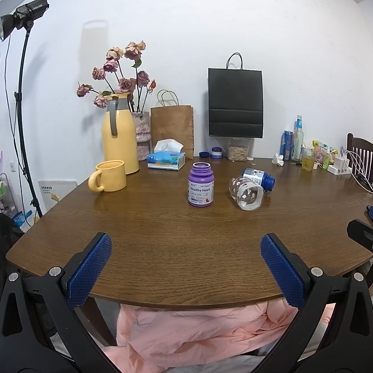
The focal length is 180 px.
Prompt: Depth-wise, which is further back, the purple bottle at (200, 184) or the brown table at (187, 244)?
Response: the purple bottle

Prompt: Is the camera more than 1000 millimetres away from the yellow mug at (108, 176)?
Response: nope

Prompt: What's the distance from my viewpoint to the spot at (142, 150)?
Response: 819 millimetres

